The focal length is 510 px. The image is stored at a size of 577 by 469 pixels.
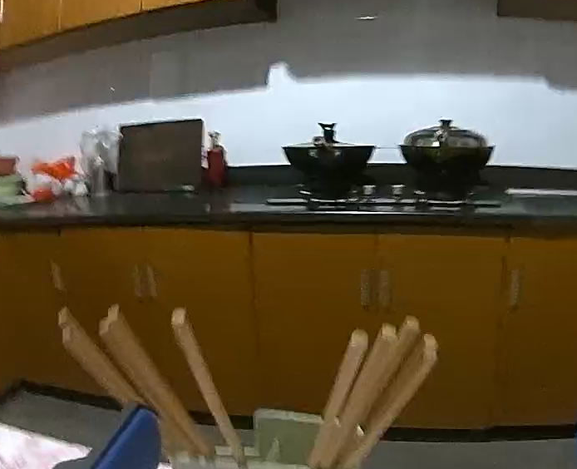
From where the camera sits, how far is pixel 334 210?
4.907ft

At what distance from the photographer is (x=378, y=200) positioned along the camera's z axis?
1.567 metres

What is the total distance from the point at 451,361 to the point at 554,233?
0.498m

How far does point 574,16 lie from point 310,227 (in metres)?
1.307

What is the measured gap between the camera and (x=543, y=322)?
1366mm

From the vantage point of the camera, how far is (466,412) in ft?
4.861

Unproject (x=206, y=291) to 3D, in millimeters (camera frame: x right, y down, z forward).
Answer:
(-266, 179, 1628)

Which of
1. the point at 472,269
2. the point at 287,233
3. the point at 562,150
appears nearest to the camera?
the point at 472,269

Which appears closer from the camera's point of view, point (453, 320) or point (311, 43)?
point (453, 320)

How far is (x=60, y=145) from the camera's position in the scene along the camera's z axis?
92.76 inches

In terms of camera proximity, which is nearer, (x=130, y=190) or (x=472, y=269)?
(x=472, y=269)

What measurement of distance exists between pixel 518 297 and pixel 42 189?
2033mm

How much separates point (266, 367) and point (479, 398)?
27.26 inches

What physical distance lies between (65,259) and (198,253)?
1.844ft

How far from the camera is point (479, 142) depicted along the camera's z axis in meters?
1.536

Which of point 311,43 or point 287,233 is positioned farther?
point 311,43

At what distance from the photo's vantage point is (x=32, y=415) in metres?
1.790

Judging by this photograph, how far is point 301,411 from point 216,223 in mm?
671

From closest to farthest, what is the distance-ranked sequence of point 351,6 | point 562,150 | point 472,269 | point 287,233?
point 472,269
point 287,233
point 562,150
point 351,6

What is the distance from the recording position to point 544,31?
171.8cm

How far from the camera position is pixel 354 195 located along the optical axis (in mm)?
1641

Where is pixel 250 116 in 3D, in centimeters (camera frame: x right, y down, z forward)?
(-16.4, -48.5, 208.1)

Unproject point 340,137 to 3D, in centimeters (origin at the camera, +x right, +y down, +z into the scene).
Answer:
(20.0, -38.5, 199.8)
